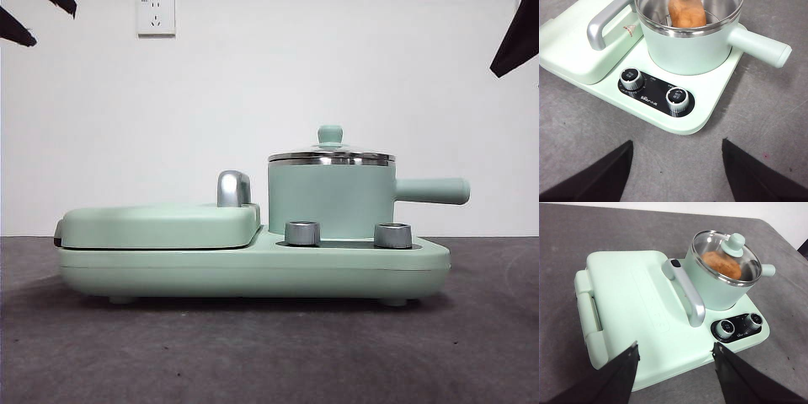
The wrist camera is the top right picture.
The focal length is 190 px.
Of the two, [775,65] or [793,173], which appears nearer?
[775,65]

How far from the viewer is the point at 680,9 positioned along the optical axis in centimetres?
28.0

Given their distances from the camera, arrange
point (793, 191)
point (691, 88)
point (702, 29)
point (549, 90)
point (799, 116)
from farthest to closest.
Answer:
point (549, 90)
point (799, 116)
point (691, 88)
point (702, 29)
point (793, 191)

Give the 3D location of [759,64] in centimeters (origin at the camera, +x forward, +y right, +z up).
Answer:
(39.0, 17.0, 7.4)

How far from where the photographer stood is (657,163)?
29.9 cm

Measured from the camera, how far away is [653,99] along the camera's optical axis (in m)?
0.295

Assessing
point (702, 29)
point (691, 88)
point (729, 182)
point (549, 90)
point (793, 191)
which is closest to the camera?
point (793, 191)

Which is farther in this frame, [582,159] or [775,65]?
[582,159]

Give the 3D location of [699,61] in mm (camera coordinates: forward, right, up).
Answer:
(289, 34, 59)

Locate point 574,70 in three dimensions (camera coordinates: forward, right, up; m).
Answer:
(0.300, -0.161, 0.048)

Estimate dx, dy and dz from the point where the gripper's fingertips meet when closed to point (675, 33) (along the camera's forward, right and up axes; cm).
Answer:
(12.3, -0.3, 11.6)

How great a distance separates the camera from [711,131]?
0.322 m

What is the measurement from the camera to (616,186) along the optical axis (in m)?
0.096

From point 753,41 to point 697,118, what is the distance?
5.13 inches

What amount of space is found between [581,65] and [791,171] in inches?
14.08

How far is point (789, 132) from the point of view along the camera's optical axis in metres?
0.311

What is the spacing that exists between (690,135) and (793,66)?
0.252 metres

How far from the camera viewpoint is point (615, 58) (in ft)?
1.077

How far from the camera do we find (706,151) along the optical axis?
0.304 m

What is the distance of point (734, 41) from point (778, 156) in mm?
186

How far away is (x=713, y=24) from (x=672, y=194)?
0.788 ft

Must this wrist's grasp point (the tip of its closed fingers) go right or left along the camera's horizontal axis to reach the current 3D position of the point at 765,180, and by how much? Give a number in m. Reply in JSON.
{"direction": "right", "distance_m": 0.034}

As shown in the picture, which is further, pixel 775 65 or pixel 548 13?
pixel 548 13

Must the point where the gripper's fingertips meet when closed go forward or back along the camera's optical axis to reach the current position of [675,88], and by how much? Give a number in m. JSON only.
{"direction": "forward", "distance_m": 0.157}

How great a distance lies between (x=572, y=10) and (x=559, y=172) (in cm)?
31.6

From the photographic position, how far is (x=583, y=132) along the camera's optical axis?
336mm

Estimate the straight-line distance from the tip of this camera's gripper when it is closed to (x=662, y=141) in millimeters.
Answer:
200
